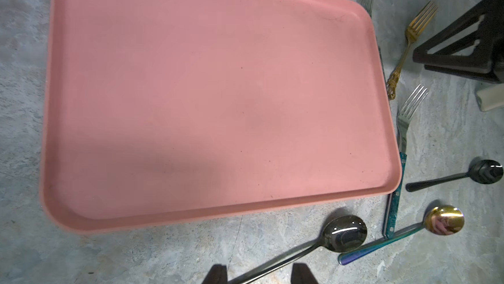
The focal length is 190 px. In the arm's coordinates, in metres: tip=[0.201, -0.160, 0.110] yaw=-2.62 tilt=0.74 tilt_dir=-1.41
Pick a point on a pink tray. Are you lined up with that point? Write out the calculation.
Pink tray: pixel (196, 107)
Where the gripper would land if it went straight down: (228, 239)
Gap right in the image ≈ -0.037 m
Gap up in the image ≈ 0.124 m
Image right, in the arm's axes = (cos(yaw), sin(yaw)) = (cos(-2.62), sin(-2.62)) = (-0.867, -0.498)
Image up, in the arm's axes = (-sin(yaw), cos(yaw)) = (0.498, -0.867)
Move = gap right * image right + gap up * image up = -0.037 * (-0.867, -0.498) + 0.124 * (0.498, -0.867) = (0.094, -0.089) m
New position = tip + move = (0.201, -0.160) + (0.094, -0.089) = (0.295, -0.249) m
Length of the move = sqrt(0.094^2 + (-0.089)^2) = 0.129 m
Lined up (within 0.02 m)? 0.129 >= 0.02, so no
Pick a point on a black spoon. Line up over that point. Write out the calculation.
Black spoon: pixel (344, 232)
Where the gripper would land if it went straight down: (228, 239)
Gap right in the image ≈ 0.126 m
Gap up in the image ≈ 0.003 m
Image right, in the arm's axes = (cos(yaw), sin(yaw)) = (cos(-2.62), sin(-2.62)) = (-0.867, -0.498)
Image up, in the arm's axes = (-sin(yaw), cos(yaw)) = (0.498, -0.867)
Move = gap right * image right + gap up * image up = 0.126 * (-0.867, -0.498) + 0.003 * (0.498, -0.867) = (-0.108, -0.065) m
New position = tip + move = (0.201, -0.160) + (-0.108, -0.065) = (0.093, -0.225) m
Length of the move = sqrt((-0.108)^2 + (-0.065)^2) = 0.126 m
Lined up to begin with (within 0.02 m)? 0.126 >= 0.02, so no
